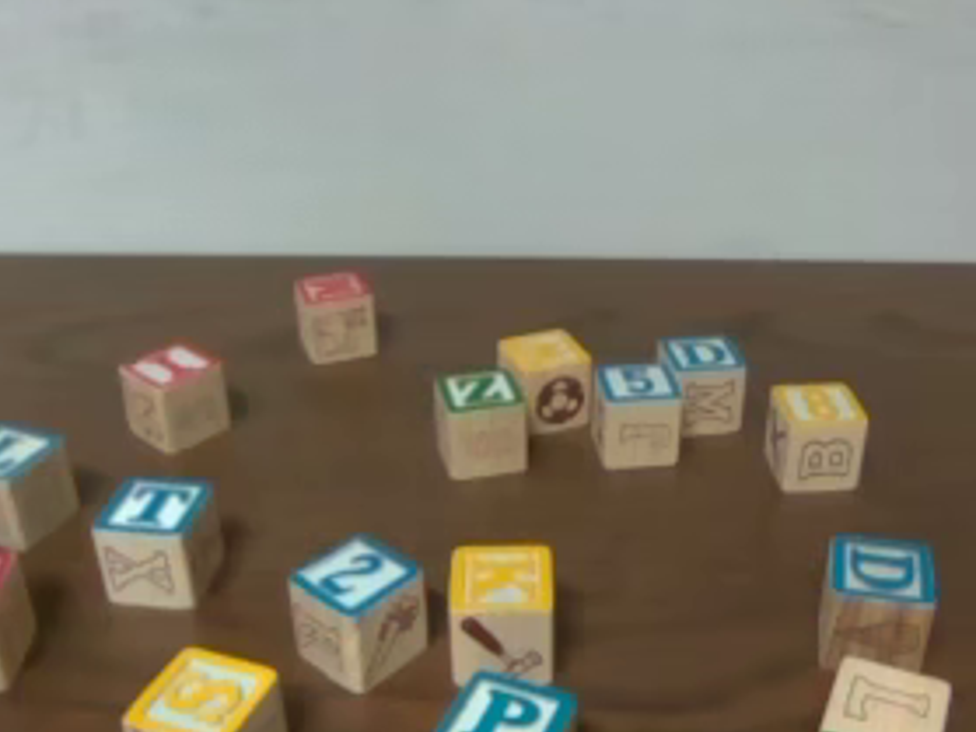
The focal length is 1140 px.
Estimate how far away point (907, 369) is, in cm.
52.9
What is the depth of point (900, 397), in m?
0.51
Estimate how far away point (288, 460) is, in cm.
45.0
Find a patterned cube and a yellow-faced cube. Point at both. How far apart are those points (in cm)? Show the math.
Patterned cube: at (355, 590), depth ≈ 33.4 cm
Yellow-faced cube: at (813, 432), depth ≈ 42.7 cm
Offset across the image ≈ 16.1 cm
Depth offset = 42.7 - 33.4 = 9.3 cm
Distance = sqrt(offset across the image^2 + depth offset^2) = sqrt(16.1^2 + 9.3^2) = 18.6 cm
